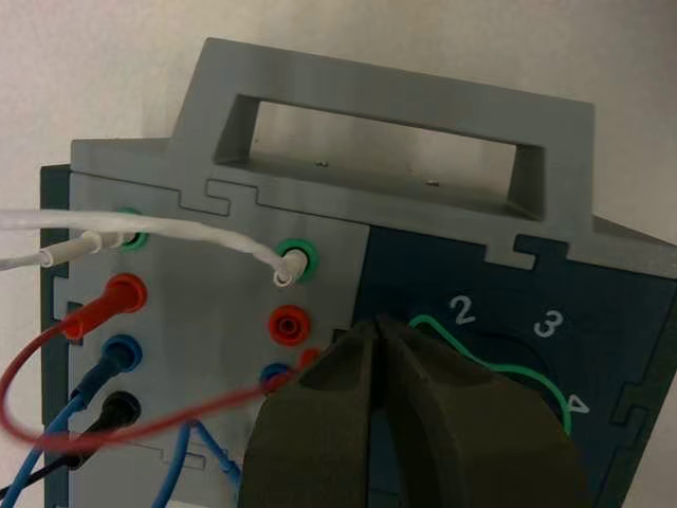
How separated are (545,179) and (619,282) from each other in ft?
0.137

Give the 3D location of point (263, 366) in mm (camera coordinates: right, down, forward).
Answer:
(-26, 40, 161)

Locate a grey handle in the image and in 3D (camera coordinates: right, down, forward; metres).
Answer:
(372, 139), at (0.017, -0.056, 0.223)

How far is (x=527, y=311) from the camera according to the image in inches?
5.84

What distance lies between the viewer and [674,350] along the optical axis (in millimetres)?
147

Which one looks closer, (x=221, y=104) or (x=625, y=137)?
(x=221, y=104)

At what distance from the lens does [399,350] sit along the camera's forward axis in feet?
0.354

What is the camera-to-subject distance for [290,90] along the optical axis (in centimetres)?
13.7

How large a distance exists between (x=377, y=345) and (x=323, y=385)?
0.110 ft

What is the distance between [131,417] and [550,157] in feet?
0.551

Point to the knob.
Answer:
(552,387)

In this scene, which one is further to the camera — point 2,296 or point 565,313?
point 2,296

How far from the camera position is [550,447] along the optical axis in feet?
0.228

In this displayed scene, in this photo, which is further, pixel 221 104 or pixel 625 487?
pixel 625 487

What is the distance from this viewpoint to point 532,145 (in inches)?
5.39

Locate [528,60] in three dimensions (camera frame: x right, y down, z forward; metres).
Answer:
(0.087, -0.089, 0.209)

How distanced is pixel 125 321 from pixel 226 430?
5.4 cm

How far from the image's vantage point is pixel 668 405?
0.246 meters

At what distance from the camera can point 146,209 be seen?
0.150m
